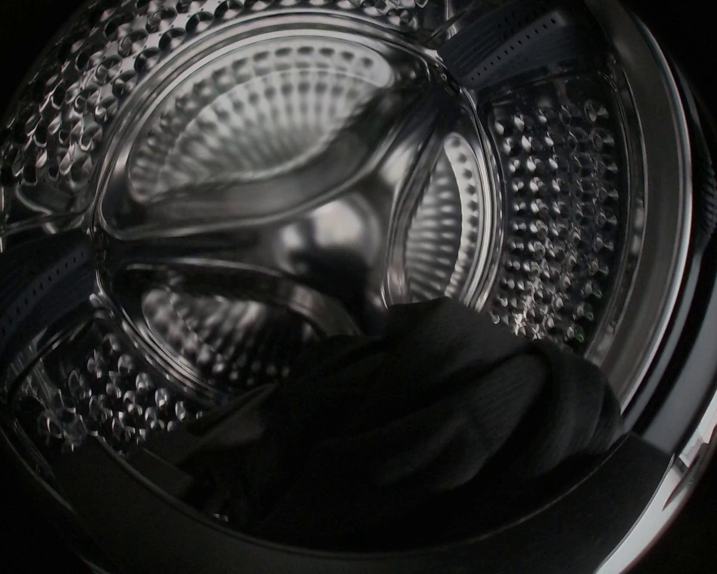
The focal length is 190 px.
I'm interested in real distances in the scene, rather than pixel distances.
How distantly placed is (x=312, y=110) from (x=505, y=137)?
0.233 meters

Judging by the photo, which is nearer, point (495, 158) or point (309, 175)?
point (309, 175)

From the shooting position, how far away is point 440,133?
17.1 cm

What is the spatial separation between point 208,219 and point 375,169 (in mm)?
143

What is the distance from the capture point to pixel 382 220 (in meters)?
0.160

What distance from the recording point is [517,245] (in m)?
0.217

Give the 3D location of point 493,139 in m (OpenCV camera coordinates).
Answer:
(0.177, -0.194, 0.184)

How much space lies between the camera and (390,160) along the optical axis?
0.488 ft

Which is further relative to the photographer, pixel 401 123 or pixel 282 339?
pixel 282 339

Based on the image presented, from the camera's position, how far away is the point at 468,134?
0.612 ft

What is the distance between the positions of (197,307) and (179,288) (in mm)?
25

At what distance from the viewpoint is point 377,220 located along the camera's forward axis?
0.520 ft

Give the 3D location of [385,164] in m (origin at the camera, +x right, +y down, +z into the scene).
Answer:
(0.023, -0.104, 0.148)

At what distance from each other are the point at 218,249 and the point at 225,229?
1.8 cm

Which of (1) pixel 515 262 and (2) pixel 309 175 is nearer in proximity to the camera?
(2) pixel 309 175

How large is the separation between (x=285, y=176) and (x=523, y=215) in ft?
0.945

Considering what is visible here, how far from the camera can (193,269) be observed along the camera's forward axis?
0.453 ft

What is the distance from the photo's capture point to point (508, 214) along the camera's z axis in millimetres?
224

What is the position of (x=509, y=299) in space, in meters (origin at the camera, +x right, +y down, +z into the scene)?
(0.207, 0.017, 0.225)

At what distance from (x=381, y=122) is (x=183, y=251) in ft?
0.684

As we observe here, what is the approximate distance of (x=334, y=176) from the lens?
13.8cm
